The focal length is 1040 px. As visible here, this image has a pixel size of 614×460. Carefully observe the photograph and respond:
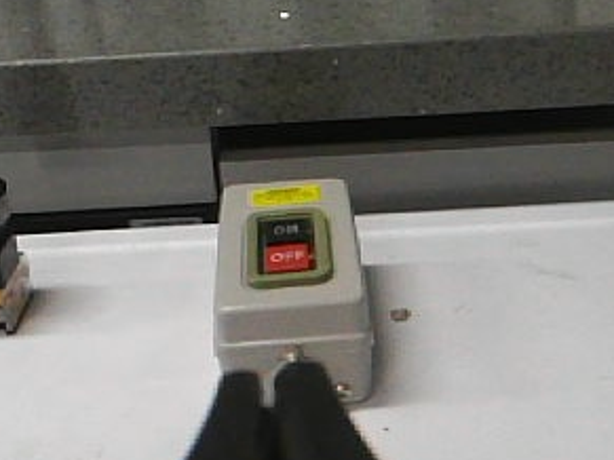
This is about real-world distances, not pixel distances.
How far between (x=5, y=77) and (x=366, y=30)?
176mm

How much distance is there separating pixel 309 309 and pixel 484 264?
0.138 meters

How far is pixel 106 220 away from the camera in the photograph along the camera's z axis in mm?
547

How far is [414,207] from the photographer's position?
546 millimetres

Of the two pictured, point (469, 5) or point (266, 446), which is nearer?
point (266, 446)

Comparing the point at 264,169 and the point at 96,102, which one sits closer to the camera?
the point at 96,102

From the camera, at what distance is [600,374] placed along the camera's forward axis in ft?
1.361

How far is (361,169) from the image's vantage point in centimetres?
53.5

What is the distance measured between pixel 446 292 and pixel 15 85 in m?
0.225

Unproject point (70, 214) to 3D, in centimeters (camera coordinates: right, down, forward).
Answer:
(-12.5, -0.8, 54.6)

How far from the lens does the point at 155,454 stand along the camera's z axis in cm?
38.9

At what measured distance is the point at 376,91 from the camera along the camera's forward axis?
49.7 cm

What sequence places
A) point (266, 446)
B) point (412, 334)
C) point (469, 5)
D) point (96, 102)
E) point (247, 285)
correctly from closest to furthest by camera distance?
point (266, 446) < point (247, 285) < point (412, 334) < point (96, 102) < point (469, 5)

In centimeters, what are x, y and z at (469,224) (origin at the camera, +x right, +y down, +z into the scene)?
(8.1, -0.3, 52.5)

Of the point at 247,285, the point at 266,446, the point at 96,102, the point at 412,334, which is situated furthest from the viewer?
the point at 96,102

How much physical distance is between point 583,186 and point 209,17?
0.212 meters

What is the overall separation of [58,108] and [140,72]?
0.045 metres

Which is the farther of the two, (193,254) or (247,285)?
(193,254)

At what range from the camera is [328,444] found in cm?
9.4

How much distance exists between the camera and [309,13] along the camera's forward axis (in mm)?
533

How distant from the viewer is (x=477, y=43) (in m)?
0.486

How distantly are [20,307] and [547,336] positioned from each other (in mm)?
231

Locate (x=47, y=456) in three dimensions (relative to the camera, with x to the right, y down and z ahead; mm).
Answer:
(-97, 84, 390)
